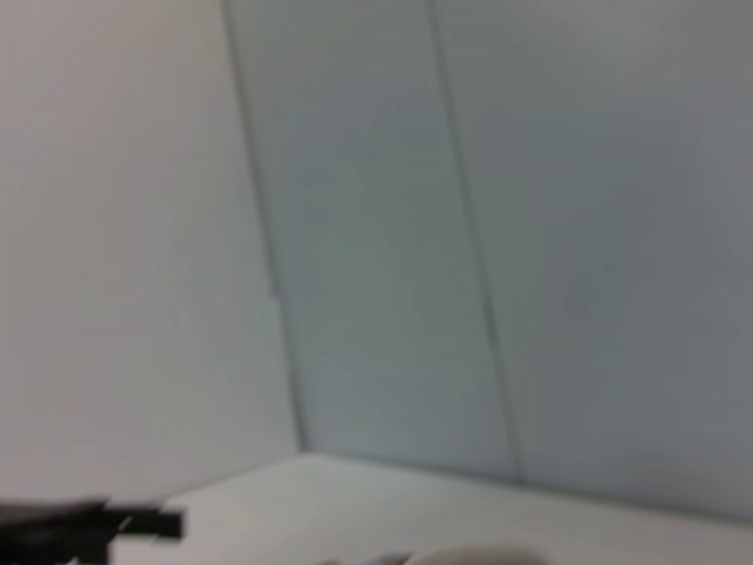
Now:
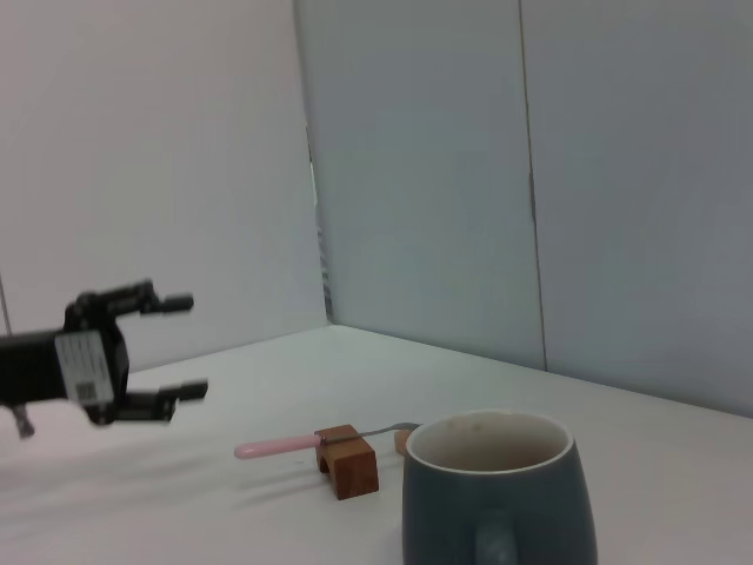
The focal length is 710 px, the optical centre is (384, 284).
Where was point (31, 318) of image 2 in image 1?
out of view
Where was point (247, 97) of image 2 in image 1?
[213, 232]
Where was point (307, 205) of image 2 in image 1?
[275, 331]
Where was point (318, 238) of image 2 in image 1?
[286, 363]
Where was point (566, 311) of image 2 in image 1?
[536, 425]
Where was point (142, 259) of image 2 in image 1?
[110, 397]
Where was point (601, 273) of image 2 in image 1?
[565, 387]
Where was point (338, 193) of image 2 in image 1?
[305, 318]
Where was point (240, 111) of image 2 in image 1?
[206, 245]
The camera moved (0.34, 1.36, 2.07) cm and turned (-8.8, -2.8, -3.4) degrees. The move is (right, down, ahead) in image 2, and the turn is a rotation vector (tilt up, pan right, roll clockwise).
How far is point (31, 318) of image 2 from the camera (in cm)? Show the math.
In image 1: out of view, so can't triangulate
Estimated depth ≈ 84.1 cm
